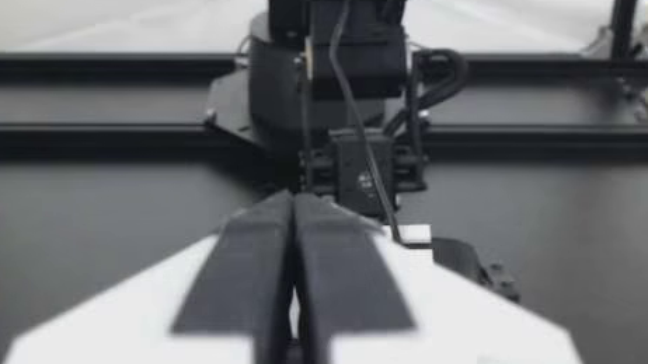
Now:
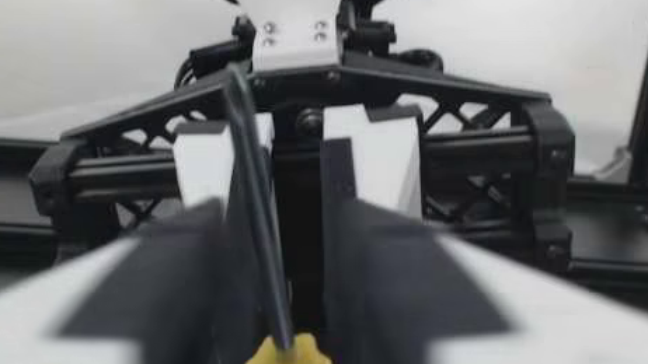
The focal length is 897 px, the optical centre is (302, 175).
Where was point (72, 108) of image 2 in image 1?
[113, 22]
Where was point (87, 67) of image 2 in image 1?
out of view
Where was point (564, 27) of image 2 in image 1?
out of view
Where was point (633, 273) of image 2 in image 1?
[607, 134]
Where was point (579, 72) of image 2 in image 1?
out of view
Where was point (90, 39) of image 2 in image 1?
out of view
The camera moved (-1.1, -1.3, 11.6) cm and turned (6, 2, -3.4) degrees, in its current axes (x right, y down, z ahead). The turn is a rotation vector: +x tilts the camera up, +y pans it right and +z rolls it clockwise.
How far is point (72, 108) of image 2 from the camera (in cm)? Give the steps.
Match in image 1: (113, 22)
Lens distortion: small
Corrected for the turn = (113, 22) rotated by (-6, -2, 3.4) degrees = (89, 105)
Shift in x = 89 - 72 = 17 px
Pixels from centre = 89 - 302 = -213 px
Depth = (focal length · move right - pixels from centre · move ahead) / shift = (897 · (-1.1) - (-213) · 11.6) / 17 = (-986.7 - (-2470.8)) / 17 = 1484.1 / 17 = 87.3 cm
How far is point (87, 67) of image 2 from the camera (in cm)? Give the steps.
Match in image 1: out of view, so can't triangulate
Depth ≈ 85.9 cm
